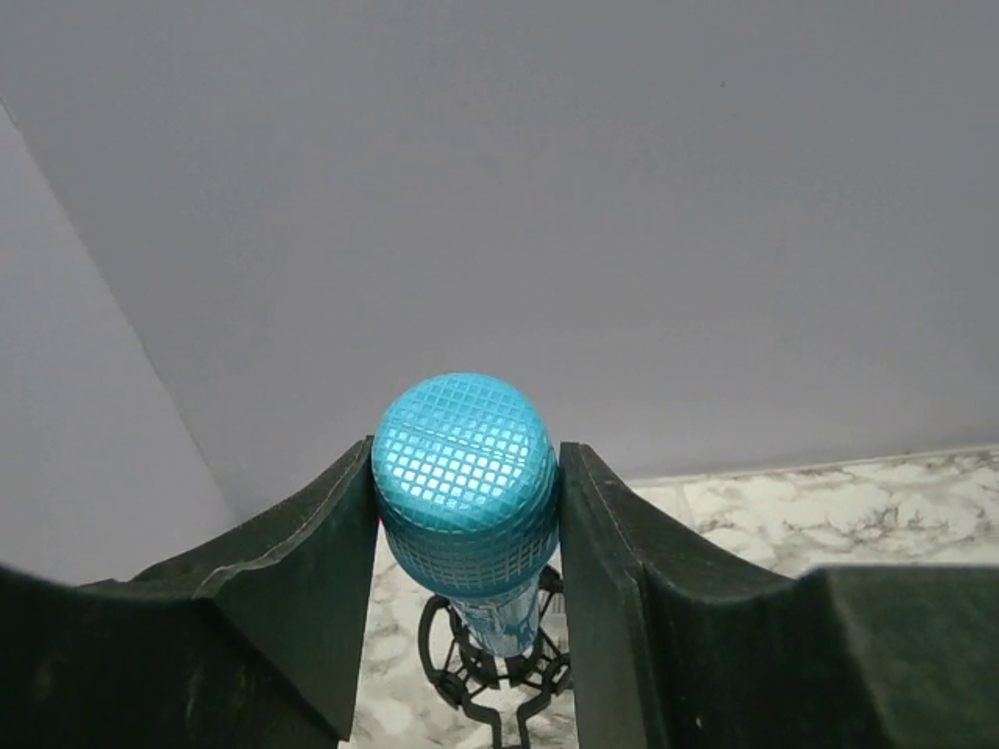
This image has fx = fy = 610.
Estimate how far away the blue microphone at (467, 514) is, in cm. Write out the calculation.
True size ~ 3.7 cm
Opposite edges: (381, 514), (556, 514)
Apparent size = 556 - 381 = 175 px
Distance from the camera = focal length * true size / apparent size = 610 * 3.7 / 175 = 12.9 cm
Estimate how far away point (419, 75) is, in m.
0.49
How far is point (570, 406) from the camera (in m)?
0.73
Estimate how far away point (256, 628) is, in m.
0.07
